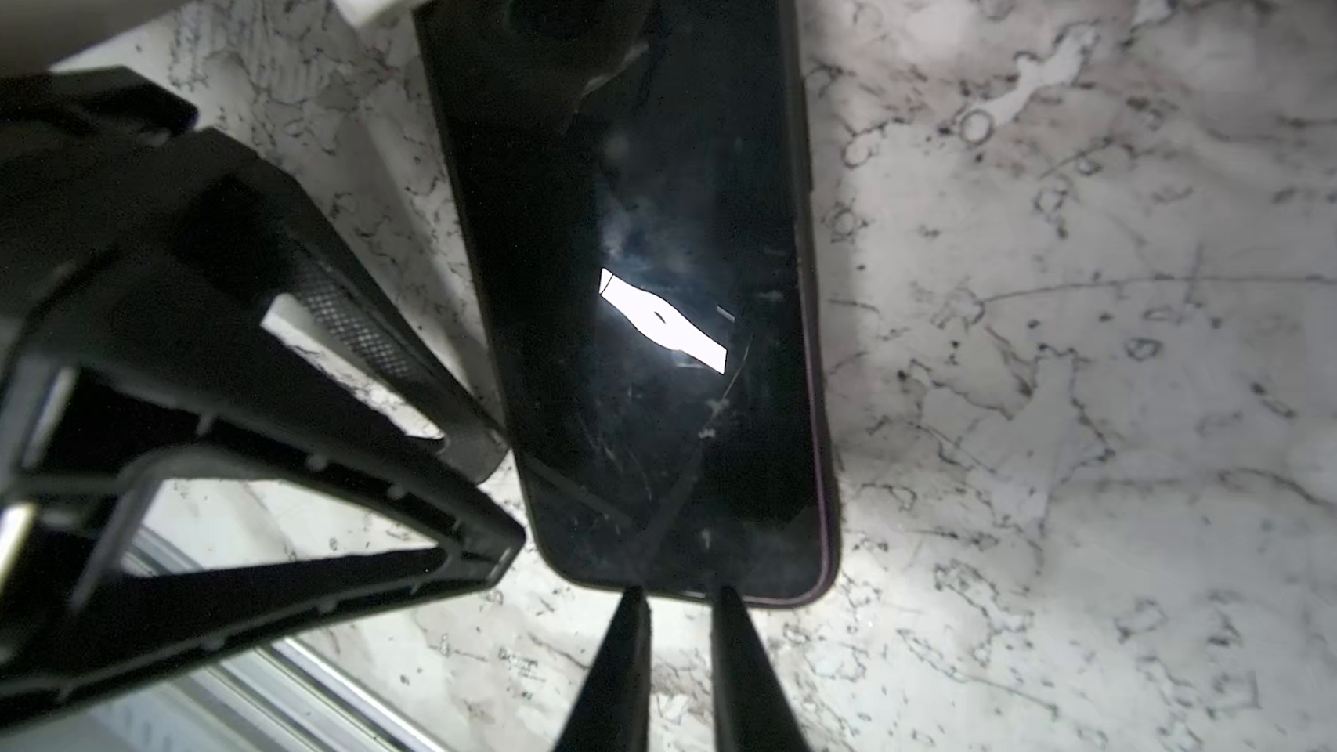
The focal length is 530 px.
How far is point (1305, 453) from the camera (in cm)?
9.2
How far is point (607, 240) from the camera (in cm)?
10.6
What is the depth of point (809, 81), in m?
0.10
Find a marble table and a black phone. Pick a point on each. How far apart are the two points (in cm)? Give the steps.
Marble table: at (1093, 354), depth ≈ 9.7 cm
Black phone: at (652, 289), depth ≈ 10.7 cm
Gap across the image ≈ 8.3 cm
Depth gap = 10.7 - 9.7 = 1.0 cm
Straight-line distance = √(gap across the image² + depth gap²) = √(8.3² + 1.0²) = 8.4 cm
